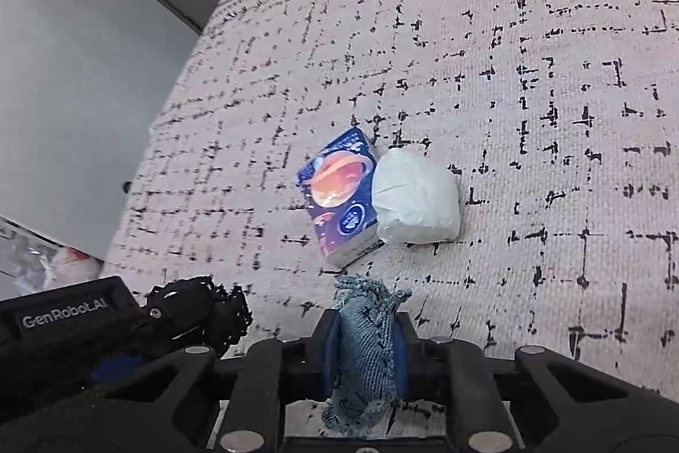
> Which is farther from the spot the photo was taken from, the white wad or the planet-print packet?
The planet-print packet.
> Please work out how wide the white wad is. [mm]
About 45 mm.
> How much distance lies between the white wad @ (418, 205) and the planet-print packet @ (341, 205), point to point (mm)?
About 58 mm.
